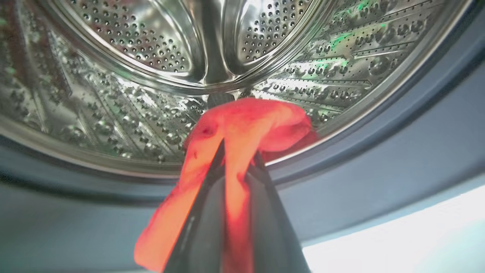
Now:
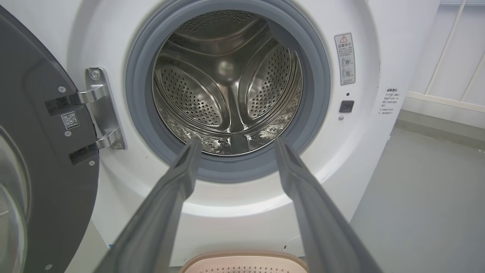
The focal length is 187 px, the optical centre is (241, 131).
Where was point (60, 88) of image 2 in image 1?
out of view
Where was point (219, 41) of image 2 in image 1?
out of view
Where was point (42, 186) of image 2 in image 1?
out of view
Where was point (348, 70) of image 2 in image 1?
out of view
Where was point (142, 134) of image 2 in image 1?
out of view
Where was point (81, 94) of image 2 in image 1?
out of view
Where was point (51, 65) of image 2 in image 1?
out of view
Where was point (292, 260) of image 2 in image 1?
out of view
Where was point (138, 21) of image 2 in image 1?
out of view
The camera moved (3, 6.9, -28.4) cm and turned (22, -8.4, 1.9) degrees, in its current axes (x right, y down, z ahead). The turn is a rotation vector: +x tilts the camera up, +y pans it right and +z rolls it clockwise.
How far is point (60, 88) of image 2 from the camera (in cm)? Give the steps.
In image 1: out of view, so can't triangulate
Estimated depth: about 22.2 cm
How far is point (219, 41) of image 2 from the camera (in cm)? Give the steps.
In image 1: out of view, so can't triangulate
Estimated depth: about 63.2 cm
